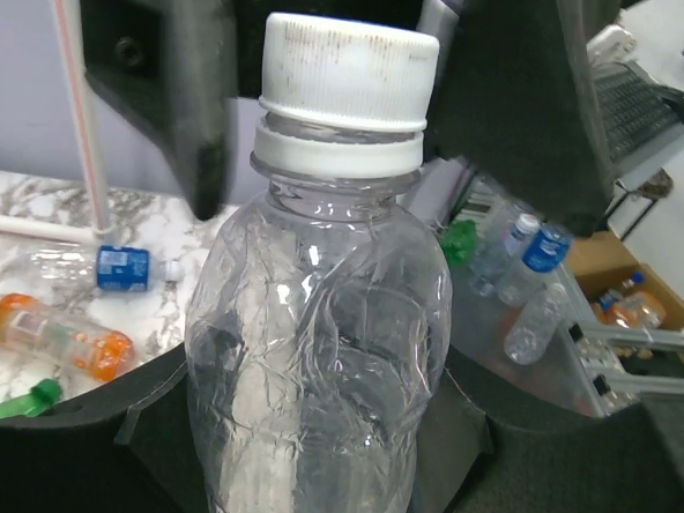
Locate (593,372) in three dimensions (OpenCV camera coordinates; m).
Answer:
(0.452, 0.209, 0.804)

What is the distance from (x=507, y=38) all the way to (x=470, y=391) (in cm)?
7.7

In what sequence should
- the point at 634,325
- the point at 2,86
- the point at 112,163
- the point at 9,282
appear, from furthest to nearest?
1. the point at 634,325
2. the point at 112,163
3. the point at 2,86
4. the point at 9,282

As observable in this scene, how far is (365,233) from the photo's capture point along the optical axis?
8.1 cm

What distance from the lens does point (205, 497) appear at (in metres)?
0.105

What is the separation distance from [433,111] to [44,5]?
0.757m

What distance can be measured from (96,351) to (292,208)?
0.558 meters

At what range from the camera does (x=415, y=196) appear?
0.948 metres

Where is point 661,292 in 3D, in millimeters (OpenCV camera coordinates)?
(931, 106, 1306)

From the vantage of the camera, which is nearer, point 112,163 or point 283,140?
point 283,140

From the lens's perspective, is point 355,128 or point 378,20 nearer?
point 355,128

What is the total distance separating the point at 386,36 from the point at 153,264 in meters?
0.723

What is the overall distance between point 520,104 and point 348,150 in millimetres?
48

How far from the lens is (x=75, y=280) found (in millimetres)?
668

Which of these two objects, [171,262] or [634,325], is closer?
[171,262]

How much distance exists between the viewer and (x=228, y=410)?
8.0 cm

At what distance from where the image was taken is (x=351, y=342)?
0.078m

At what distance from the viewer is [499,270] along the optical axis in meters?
0.854

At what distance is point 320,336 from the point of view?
0.250 ft

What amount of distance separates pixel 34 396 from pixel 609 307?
142.5cm

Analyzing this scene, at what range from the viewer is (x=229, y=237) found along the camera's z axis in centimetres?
8.9

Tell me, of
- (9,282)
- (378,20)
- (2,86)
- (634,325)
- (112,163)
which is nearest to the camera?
(378,20)

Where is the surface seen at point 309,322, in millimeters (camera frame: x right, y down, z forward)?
(-6, 11, 76)
